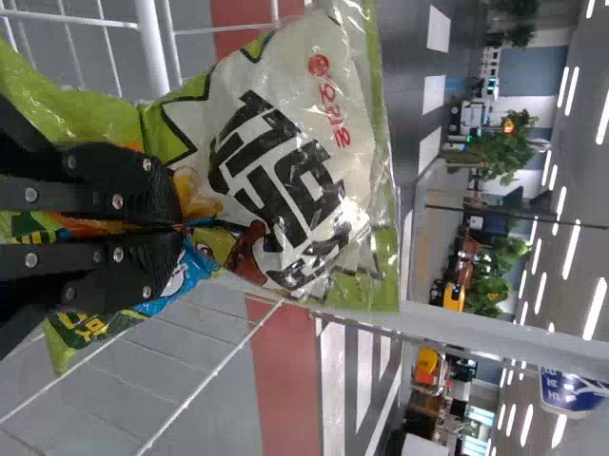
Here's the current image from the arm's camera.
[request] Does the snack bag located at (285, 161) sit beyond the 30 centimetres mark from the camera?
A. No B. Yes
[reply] A. No
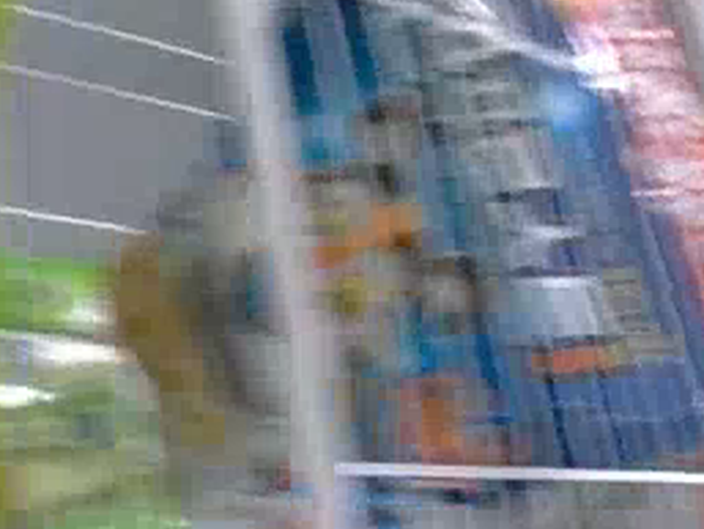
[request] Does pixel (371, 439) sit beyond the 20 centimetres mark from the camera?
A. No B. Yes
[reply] B. Yes
